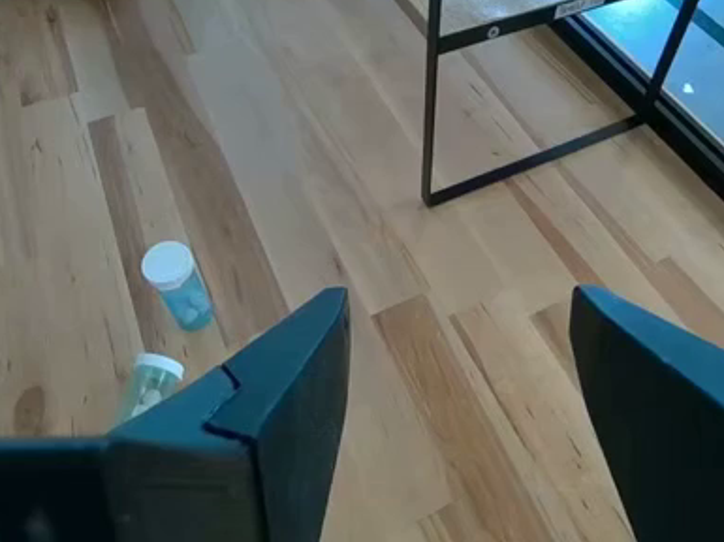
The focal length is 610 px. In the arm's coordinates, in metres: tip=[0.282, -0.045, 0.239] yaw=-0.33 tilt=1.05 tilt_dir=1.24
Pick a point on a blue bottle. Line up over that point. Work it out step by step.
Blue bottle: pixel (175, 285)
Spot straight below the gripper: below the picture
Offset right in the picture ≈ -0.137 m
Offset up in the picture ≈ 0.119 m
Picture right, in the arm's axes = (cos(yaw), sin(yaw)) = (cos(-0.33), sin(-0.33)) = (0.946, -0.324)
Picture up, in the arm's axes = (-sin(yaw), cos(yaw)) = (0.324, 0.946)
Move = offset right × picture right + offset up × picture up = -0.137 × (0.946, -0.324) + 0.119 × (0.324, 0.946) = (-0.091, 0.157) m
Target = tip + move = (0.282, -0.045) + (-0.091, 0.157) = (0.191, 0.112) m
Length of the move = √((-0.091)² + 0.157²) = 0.181 m
Lined up before the move (within 0.02 m)? 0.181 ≥ 0.02, so no
